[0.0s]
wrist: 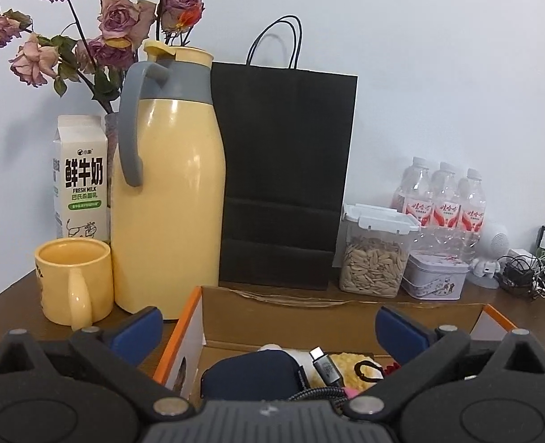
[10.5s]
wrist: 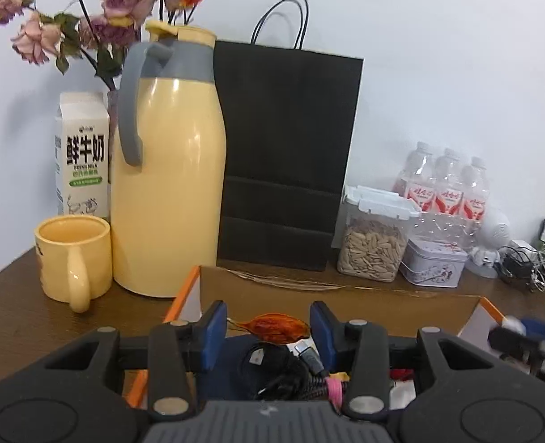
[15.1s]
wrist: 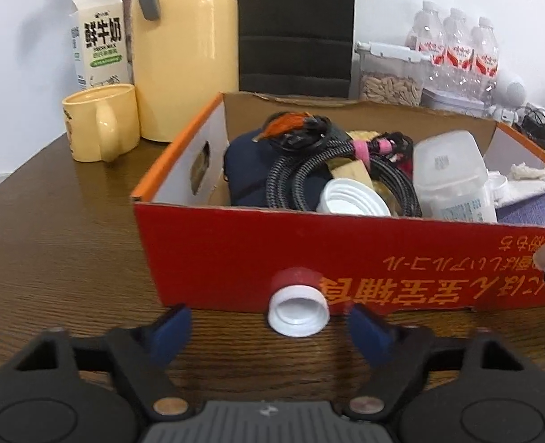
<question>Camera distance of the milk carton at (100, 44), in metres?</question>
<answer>0.393m</answer>
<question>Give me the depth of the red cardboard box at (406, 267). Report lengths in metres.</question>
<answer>0.152m</answer>
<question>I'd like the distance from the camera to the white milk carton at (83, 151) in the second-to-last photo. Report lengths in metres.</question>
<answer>0.404m</answer>
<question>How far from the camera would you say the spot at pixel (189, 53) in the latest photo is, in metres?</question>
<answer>0.340m</answer>
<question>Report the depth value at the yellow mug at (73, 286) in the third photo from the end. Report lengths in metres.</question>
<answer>0.281m</answer>
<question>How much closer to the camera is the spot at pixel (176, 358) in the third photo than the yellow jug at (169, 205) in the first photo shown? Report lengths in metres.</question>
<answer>0.185m</answer>
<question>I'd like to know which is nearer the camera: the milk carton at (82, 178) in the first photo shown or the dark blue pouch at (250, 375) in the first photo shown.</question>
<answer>The dark blue pouch</answer>
